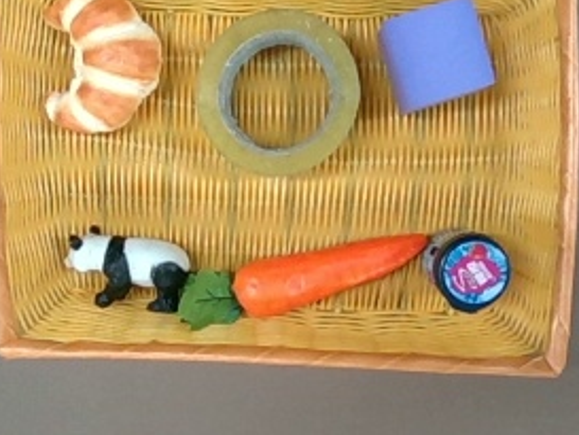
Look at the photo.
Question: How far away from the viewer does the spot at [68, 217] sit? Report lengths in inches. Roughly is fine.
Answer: 24 inches

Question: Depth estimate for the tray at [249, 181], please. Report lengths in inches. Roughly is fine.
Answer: 24 inches

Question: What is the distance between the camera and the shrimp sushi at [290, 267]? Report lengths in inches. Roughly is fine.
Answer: not in this picture

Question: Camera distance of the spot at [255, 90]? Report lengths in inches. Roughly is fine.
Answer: 24 inches

